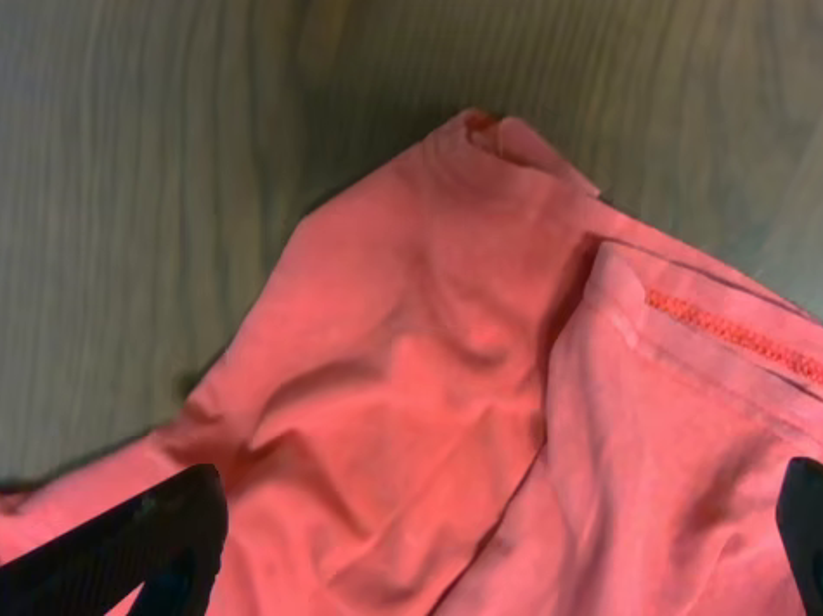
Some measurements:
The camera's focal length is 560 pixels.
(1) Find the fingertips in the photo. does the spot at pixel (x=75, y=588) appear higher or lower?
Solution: lower
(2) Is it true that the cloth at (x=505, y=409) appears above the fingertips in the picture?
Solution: yes
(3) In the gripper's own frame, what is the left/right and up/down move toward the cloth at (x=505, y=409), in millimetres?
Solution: right 2, then down 59
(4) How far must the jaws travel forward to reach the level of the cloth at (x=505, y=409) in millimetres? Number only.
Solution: 112
